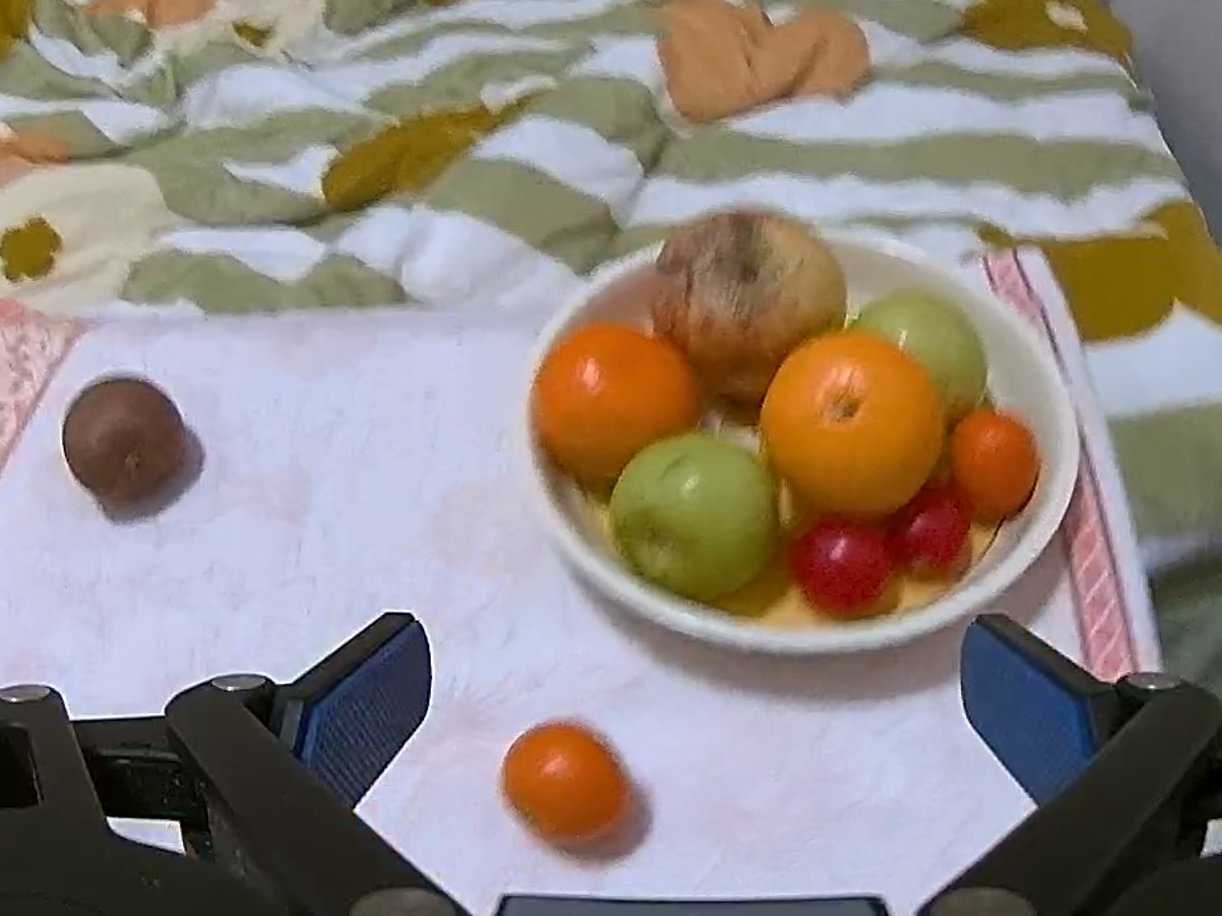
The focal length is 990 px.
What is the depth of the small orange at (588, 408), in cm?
33.6
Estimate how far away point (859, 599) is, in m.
0.304
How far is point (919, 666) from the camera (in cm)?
30.8
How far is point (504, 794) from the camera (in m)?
0.262
